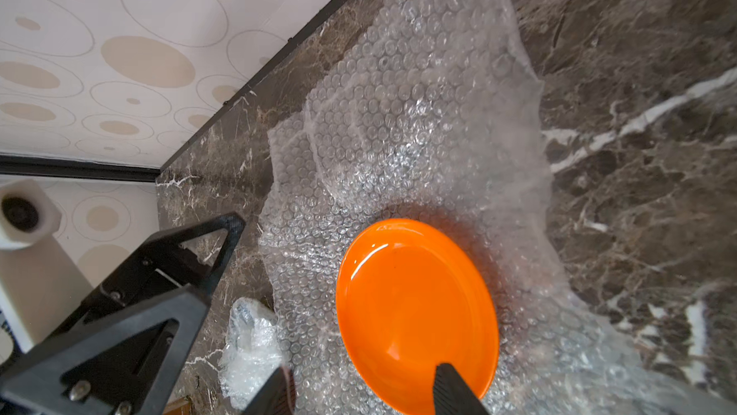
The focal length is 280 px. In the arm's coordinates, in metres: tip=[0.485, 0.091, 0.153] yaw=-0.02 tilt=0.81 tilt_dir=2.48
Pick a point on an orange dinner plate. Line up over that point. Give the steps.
Orange dinner plate: at (416, 311)
Going straight down, the gripper lands at: (484, 298)
Gap right in the image: about -0.061 m
Gap up in the image: about -0.025 m
Image right, in the arm's axes = (cos(yaw), sin(yaw)) = (cos(-0.02), sin(-0.02)) = (1.000, -0.020)
Image up, in the arm's axes = (-sin(yaw), cos(yaw)) = (0.020, 1.000)
Move = gap right * image right + gap up * image up = -0.061 * (1.000, -0.020) + (-0.025) * (0.020, 1.000) = (-0.061, -0.024) m
Target = tip + move = (0.485, 0.091) + (-0.061, -0.024) = (0.424, 0.067) m
Length of the move = sqrt((-0.061)^2 + (-0.024)^2) = 0.066 m
Lined up to begin with (within 0.02 m)? 0.066 >= 0.02, so no
